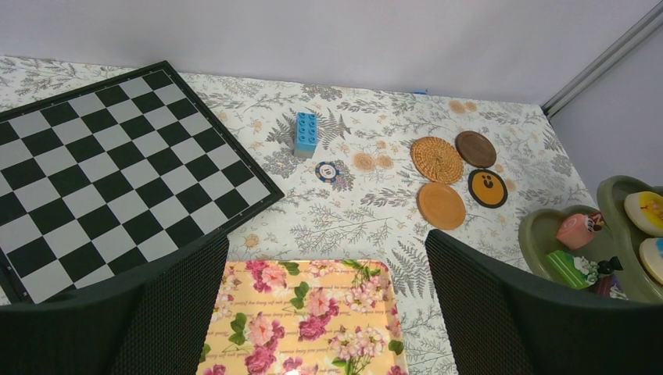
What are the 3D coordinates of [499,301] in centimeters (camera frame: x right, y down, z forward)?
(4.3, 2.8, 8.6)

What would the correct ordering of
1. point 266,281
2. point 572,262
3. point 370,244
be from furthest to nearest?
point 572,262 → point 370,244 → point 266,281

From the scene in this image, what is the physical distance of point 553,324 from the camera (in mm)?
65

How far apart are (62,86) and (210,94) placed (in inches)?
8.43

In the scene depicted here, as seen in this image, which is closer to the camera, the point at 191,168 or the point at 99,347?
the point at 99,347

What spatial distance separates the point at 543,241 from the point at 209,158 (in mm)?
583

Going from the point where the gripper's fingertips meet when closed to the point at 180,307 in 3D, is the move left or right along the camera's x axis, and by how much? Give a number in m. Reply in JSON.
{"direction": "left", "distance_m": 0.044}

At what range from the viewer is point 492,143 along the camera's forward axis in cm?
70.3

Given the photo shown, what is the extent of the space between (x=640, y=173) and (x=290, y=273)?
74.4 centimetres

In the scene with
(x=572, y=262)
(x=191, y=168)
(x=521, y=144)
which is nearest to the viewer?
(x=191, y=168)

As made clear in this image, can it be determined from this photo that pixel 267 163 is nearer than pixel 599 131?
Yes

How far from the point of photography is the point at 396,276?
49.5 centimetres

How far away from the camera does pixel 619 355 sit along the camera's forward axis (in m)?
0.05

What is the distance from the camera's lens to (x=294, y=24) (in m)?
0.54

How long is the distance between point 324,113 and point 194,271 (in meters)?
0.54

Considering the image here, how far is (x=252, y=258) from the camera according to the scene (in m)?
0.45

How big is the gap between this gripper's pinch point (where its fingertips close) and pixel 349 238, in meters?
0.36

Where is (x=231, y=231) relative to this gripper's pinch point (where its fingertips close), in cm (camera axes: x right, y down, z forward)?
(-13.4, 3.6, 30.1)

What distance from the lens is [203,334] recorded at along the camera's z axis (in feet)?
0.40

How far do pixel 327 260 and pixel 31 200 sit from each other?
14.54 inches

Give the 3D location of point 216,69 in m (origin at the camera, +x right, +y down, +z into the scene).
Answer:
(-0.204, -0.215, 0.589)

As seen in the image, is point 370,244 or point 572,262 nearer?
point 370,244

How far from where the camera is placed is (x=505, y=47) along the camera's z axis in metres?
0.65

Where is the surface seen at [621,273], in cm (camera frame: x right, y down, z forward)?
(40.1, 11.5, 46.3)

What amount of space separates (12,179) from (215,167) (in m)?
0.23

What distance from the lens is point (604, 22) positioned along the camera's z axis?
0.64 metres

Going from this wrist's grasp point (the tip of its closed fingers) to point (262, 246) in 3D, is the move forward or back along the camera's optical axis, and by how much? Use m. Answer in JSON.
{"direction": "forward", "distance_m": 0.316}
